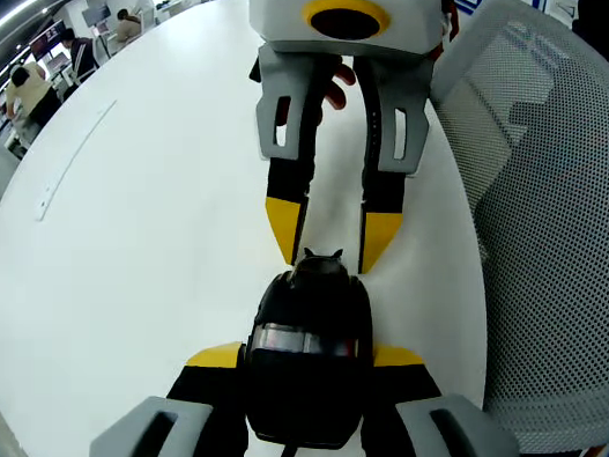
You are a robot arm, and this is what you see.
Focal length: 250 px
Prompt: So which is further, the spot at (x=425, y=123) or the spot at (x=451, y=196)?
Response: The spot at (x=451, y=196), it's more distant.

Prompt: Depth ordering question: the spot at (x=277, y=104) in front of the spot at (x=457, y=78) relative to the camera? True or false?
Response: true

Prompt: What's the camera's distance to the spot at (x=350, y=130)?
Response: Somewhere near 0.232 m.

